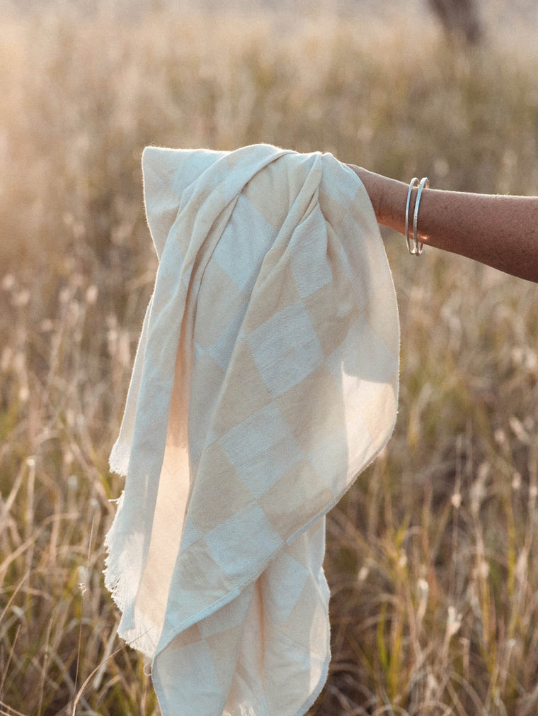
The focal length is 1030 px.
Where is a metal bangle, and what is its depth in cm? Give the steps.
Location: (415, 216)
Edge pixels: (415, 254), (422, 176)
Apparent size = sqrt((422 - 415)^2 + (254 - 176)^2) = 78 px
Physical size ≈ 6.7 cm
Depth = focal length * physical size / apparent size = 1030 * 6.7 / 78 = 88.5 cm
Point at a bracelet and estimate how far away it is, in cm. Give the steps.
Location: (415, 241)
Edge pixels: (412, 254), (416, 177)
Apparent size = sqrt((416 - 412)^2 + (254 - 177)^2) = 77 px
Physical size ≈ 6.7 cm
Depth = focal length * physical size / apparent size = 1030 * 6.7 / 77 = 89.6 cm
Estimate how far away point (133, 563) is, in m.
0.966
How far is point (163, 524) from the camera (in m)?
0.989
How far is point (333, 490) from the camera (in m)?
0.937
